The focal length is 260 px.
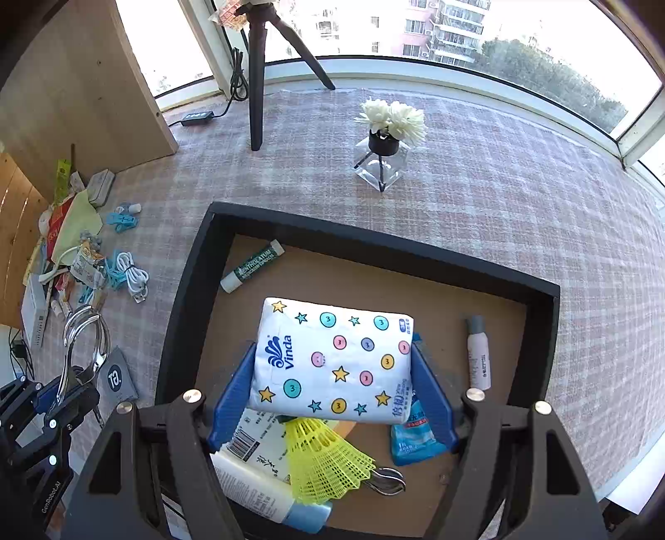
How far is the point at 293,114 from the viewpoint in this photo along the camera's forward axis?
0.298 metres

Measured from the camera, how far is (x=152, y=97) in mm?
216

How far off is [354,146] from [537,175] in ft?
0.871

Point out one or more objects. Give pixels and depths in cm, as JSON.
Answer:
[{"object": "shuttlecock", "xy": [324, 457], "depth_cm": 13.4}, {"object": "black tray", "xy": [187, 266], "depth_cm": 20.7}, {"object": "tissue pack", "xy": [333, 359], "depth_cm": 10.4}]

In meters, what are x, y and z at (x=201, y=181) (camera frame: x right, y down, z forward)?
(-0.170, -0.122, 0.283)

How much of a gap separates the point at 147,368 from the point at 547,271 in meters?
0.490

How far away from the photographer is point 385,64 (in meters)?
0.294

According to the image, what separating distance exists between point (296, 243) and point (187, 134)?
0.940 feet

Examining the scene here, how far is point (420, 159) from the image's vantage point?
267 millimetres

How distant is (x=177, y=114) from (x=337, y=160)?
0.333 meters

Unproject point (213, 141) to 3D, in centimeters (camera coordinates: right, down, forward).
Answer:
(-17.1, -19.3, 29.9)

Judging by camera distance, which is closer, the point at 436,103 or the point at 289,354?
the point at 289,354

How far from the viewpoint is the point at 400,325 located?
0.372ft

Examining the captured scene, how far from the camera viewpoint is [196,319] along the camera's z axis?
0.219m

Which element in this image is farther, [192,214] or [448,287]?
[192,214]

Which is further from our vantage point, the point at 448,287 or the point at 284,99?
the point at 284,99

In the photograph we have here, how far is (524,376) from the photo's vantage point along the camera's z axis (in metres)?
0.186

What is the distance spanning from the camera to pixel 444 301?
0.743 ft
